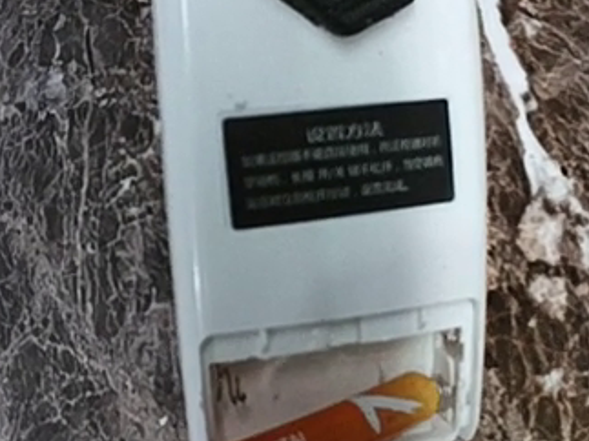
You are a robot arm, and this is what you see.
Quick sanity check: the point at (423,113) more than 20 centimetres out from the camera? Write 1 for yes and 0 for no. 0
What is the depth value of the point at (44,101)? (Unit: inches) Around 8.1 inches.
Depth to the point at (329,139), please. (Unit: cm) About 9.3 centimetres.
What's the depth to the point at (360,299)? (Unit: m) That's 0.099 metres.
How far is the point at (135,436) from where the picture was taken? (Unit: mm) It's roughly 181 millimetres from the lens.
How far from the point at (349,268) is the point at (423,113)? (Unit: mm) They're about 27 millimetres apart.
